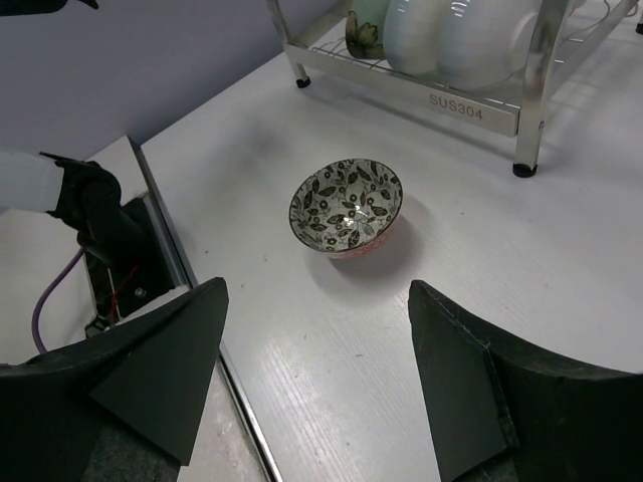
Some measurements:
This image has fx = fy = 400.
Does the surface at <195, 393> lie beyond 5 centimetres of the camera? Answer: Yes.
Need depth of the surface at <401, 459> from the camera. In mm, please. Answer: 302 millimetres.
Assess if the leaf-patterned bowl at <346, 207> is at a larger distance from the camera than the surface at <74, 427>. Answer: Yes.
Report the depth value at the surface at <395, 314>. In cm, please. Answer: 37.0 centimetres.
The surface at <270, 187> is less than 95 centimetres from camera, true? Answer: Yes.
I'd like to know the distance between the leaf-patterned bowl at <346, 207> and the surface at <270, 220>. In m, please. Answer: 0.103 metres.
